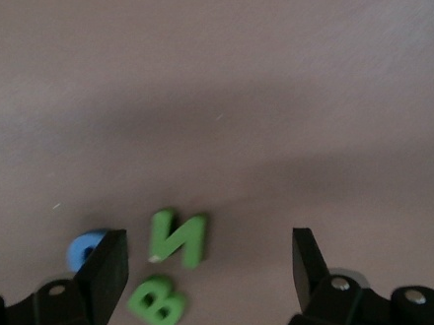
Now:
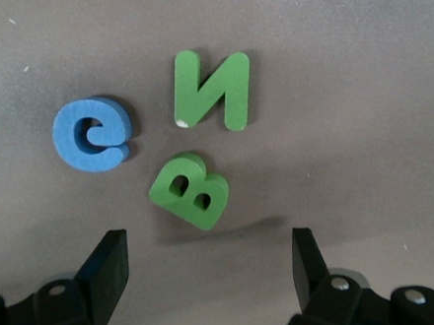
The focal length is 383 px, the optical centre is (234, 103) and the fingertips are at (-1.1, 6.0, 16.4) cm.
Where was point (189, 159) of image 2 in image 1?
[158, 281]
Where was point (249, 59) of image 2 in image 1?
[205, 220]
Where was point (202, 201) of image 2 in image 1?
[163, 311]
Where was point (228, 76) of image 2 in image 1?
[188, 232]
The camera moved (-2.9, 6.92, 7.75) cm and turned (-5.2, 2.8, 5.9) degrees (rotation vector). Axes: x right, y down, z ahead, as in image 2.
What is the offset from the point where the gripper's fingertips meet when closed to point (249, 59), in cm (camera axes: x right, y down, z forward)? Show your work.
Same point in image 1: (205, 220)
Lens distortion: small
Without the rotation = (205, 220) rotated by (5.2, -2.8, -5.9) degrees = (197, 187)
Parallax in y = 187 - 59 = 128 px
Pixels from centre = 187 - 103 = 84 px
Depth = (focal length · move down - pixels from centre · move ahead) / parallax = (383 · 6.92 - 84 · 7.75) / 128 = (2650.36 - 651) / 128 = 1999.36 / 128 = 15.6 cm
Right of the camera = (x - centre x) · depth / focal length = (249 - 234) · 15.6 / 383 = 0.6 cm
Down from the camera = (y - centre y) · depth / focal length = (59 - 103) · 15.6 / 383 = -1.8 cm
Offset = (right, down, depth) - fingertips = (0.6, -1.8, 15.6) - (-1.1, 6.0, 16.4) = (1.7, -7.8, -0.8) cm
Between the fingers? no
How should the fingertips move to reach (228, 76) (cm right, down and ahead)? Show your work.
Same point in image 1: (188, 232)
Lens distortion: small
Without the rotation = (188, 232) rotated by (5.2, -2.8, -5.9) degrees = (182, 200)
Parallax in y = 200 - 76 = 124 px
Pixels from centre = 200 - 103 = 97 px
Depth = (focal length · move down - pixels from centre · move ahead) / parallax = (383 · 6.92 - 97 · 7.75) / 124 = (2650.36 - 751.75) / 124 = 1898.61 / 124 = 15.3 cm
Right of the camera = (x - centre x) · depth / focal length = (228 - 234) · 15.3 / 383 = -0.2 cm
Down from the camera = (y - centre y) · depth / focal length = (76 - 103) · 15.3 / 383 = -1.1 cm
Offset = (right, down, depth) - fingertips = (-0.2, -1.1, 15.3) - (-1.1, 6.0, 16.4) = (0.9, -7.1, -1.1) cm
Between the fingers? no
